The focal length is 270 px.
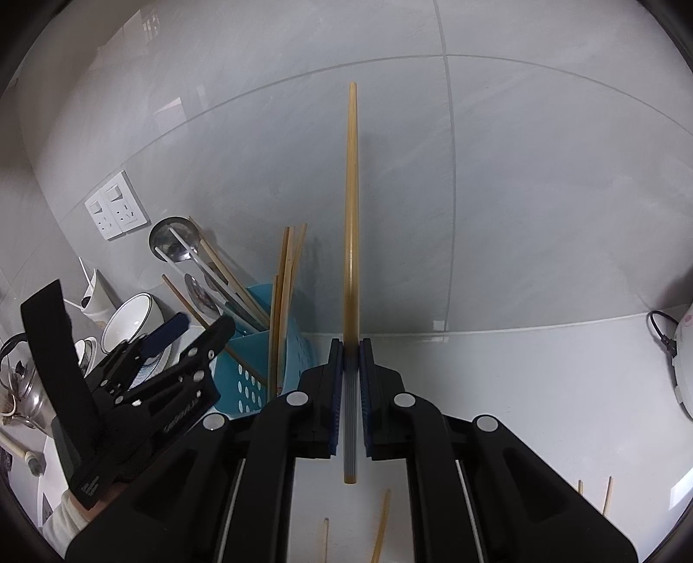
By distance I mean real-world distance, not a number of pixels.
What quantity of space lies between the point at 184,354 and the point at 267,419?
110 millimetres

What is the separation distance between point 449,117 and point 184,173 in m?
0.271

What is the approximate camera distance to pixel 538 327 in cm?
32.3

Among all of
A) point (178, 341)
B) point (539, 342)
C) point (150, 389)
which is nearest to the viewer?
point (150, 389)

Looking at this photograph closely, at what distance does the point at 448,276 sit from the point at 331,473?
26.6cm

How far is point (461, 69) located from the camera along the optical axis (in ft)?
0.458

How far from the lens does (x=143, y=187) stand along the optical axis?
0.249 meters

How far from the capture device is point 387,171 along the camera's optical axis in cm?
21.5

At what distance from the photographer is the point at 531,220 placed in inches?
8.55

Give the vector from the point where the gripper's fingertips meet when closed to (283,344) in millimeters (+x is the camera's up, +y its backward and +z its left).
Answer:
(-24, -121, 69)

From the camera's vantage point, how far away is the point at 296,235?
27.6cm

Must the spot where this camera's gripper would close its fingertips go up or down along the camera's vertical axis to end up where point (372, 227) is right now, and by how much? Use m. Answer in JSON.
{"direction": "up", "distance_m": 0.090}

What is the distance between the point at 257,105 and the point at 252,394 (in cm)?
30.7

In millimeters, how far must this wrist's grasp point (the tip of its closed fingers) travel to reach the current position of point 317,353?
262

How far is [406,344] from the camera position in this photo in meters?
0.362

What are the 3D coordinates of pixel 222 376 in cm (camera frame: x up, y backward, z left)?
(-9.7, -23.9, 13.5)

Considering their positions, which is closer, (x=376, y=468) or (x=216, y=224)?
(x=376, y=468)

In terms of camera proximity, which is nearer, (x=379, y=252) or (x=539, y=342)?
(x=379, y=252)

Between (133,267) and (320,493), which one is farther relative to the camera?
(133,267)

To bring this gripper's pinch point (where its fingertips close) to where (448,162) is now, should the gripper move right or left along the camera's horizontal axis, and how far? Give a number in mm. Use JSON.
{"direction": "right", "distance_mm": 79}

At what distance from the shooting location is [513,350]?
1.031 ft

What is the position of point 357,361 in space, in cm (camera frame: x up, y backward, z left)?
(-3.8, -12.2, -0.2)

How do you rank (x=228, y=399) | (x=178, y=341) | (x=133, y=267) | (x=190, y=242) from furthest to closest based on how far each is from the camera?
1. (x=178, y=341)
2. (x=133, y=267)
3. (x=190, y=242)
4. (x=228, y=399)

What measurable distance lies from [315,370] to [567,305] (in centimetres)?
36.7

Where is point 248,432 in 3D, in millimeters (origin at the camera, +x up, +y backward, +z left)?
(-47, -69, 33)

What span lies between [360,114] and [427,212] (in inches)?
4.24

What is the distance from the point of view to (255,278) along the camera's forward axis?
1.104ft
